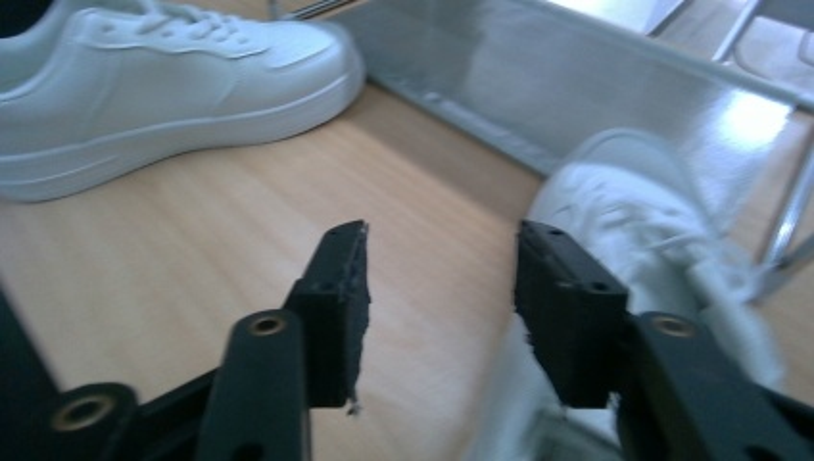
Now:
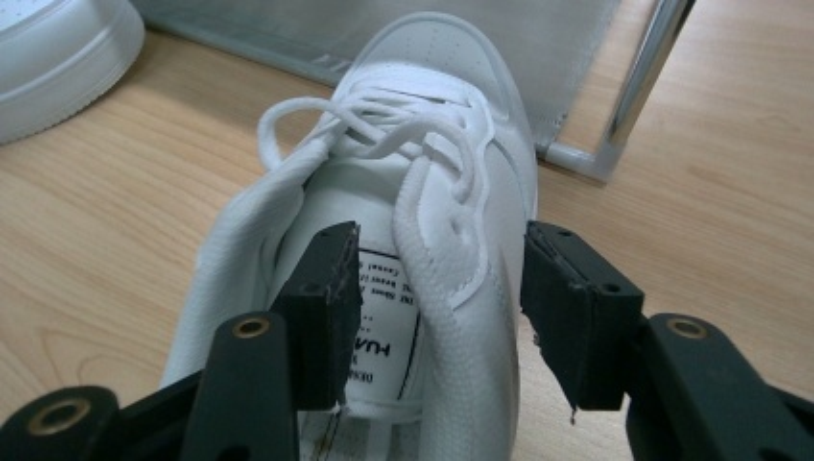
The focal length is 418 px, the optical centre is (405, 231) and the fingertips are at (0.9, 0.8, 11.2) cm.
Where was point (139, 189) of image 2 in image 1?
[350, 209]
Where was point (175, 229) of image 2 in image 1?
[379, 253]
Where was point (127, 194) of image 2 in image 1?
[340, 211]
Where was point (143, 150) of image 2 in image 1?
[353, 177]
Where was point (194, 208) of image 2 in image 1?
[397, 237]
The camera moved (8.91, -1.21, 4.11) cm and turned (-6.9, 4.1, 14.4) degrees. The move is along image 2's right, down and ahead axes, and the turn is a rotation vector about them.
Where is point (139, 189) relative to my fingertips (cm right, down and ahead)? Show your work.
Match in image 1: (350, 209)
Lens distortion: small
Without the rotation = (350, 209) rotated by (6.9, -4.1, -14.4) degrees = (308, 177)
Parallax in x = 308 - 139 = 169 px
Pixels from centre = 308 - 405 = -97 px
Depth = (focal length * move right - pixels from centre * move ahead) / parallax = (418 * 8.91 - (-97) * 4.11) / 169 = (3724.38 - (-398.67)) / 169 = 4123.05 / 169 = 24.4 cm
Right of the camera ~ -15.7 cm
Down from the camera ~ -2.5 cm
Offset = (right, down, depth) - fingertips = (-15.7, -2.5, 24.4) - (0.9, 0.8, 11.2) = (-16.6, -3.3, 13.2) cm
Between the fingers? no
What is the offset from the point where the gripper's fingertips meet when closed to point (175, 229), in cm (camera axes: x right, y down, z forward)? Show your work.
Match in image 1: (379, 253)
Lens distortion: small
Without the rotation = (379, 253) rotated by (6.9, -4.1, -14.4) degrees = (349, 213)
Parallax in x = 349 - 175 = 174 px
Pixels from centre = 349 - 405 = -56 px
Depth = (focal length * move right - pixels from centre * move ahead) / parallax = (418 * 8.91 - (-56) * 4.11) / 174 = (3724.38 - (-230.16)) / 174 = 3954.54 / 174 = 22.7 cm
Right of the camera = (x - centre x) * depth / focal length = (175 - 405) * 22.7 / 418 = -12.5 cm
Down from the camera = (y - centre y) * depth / focal length = (229 - 231) * 22.7 / 418 = -0.1 cm
Offset = (right, down, depth) - fingertips = (-12.5, -0.1, 22.7) - (0.9, 0.8, 11.2) = (-13.4, -0.9, 11.5) cm
Between the fingers? no
